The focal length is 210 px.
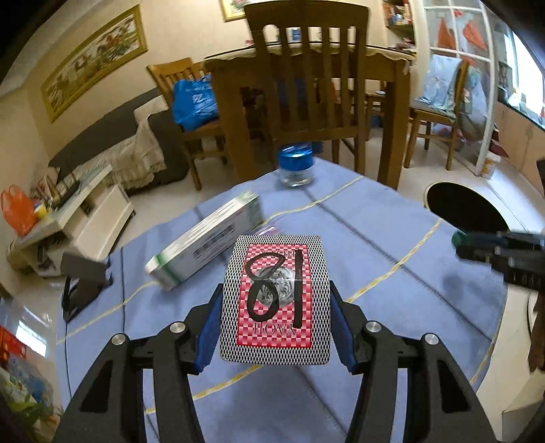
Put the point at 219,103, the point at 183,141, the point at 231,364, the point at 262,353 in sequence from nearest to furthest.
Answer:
the point at 262,353, the point at 231,364, the point at 219,103, the point at 183,141

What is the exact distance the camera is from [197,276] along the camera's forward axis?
0.25 meters

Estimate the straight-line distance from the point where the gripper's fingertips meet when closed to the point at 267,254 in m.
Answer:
0.03

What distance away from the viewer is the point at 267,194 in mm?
340

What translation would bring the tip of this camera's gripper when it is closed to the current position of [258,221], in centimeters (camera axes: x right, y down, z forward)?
(-2.2, -5.3, 15.4)

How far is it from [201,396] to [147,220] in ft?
4.45

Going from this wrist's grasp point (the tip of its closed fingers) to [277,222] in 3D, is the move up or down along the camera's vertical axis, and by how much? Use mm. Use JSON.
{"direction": "up", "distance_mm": 52}

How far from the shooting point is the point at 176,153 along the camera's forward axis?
1.38 meters

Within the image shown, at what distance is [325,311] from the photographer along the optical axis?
0.333ft

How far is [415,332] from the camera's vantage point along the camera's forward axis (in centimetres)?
15.0

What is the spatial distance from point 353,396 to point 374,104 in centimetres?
214.1

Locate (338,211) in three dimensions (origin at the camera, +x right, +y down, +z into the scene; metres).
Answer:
(0.093, -0.034, 0.293)

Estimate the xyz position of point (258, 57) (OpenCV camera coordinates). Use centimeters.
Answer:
(-5.3, -59.3, 50.7)

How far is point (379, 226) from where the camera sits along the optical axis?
26.1 centimetres

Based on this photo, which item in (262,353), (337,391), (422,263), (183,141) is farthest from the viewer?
(183,141)

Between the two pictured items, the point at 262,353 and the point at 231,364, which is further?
the point at 231,364

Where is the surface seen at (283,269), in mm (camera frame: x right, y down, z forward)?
(5, 19, 113)

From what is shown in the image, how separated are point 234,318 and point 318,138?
79.1cm

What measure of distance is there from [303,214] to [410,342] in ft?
0.81

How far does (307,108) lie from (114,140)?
7.253ft

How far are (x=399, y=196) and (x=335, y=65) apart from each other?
584mm

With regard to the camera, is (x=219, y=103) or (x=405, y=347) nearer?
(x=405, y=347)

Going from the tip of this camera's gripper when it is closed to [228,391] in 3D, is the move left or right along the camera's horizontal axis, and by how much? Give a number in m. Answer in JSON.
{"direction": "left", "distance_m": 0.041}

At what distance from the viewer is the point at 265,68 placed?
0.55 m

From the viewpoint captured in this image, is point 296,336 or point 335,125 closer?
point 296,336

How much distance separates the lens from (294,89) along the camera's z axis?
0.60 meters

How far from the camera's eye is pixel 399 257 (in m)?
0.22
